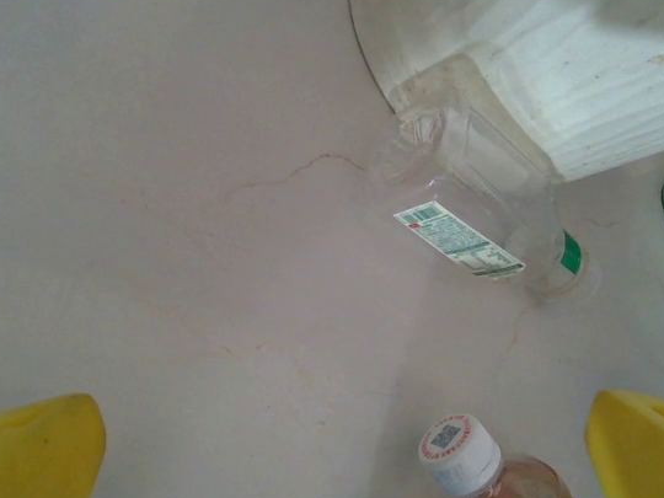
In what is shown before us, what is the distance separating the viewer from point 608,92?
216 millimetres

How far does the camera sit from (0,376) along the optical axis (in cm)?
14.8

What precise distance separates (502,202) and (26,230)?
0.632 ft

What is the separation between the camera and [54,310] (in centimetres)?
16.1

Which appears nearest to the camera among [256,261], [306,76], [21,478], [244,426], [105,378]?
[21,478]

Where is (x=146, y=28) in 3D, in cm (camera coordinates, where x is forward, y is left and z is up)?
(21.0, 8.1, 9.7)

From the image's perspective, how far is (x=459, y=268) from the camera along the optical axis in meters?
0.28

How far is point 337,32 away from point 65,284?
0.20m

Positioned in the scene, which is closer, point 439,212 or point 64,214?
point 64,214

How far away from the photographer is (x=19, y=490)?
73mm

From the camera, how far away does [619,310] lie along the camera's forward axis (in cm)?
37.0

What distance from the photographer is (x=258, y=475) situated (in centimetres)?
18.3

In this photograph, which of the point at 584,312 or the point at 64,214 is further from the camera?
the point at 584,312

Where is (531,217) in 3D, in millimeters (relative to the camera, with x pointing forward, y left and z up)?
(237, -99, 16)

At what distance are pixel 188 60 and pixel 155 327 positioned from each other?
0.12 m

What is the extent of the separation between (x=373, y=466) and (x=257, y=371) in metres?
0.07

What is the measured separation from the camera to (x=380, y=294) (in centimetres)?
24.1

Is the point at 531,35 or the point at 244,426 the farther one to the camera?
the point at 531,35

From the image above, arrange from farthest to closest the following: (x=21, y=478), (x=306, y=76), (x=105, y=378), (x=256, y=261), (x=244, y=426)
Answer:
(x=306, y=76), (x=256, y=261), (x=244, y=426), (x=105, y=378), (x=21, y=478)

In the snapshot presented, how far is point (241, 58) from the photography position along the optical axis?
0.767 feet

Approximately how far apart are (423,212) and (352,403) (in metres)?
0.09

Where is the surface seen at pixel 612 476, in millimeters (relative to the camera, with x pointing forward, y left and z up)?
(87, -51, -41)

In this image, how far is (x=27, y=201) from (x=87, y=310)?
0.141ft
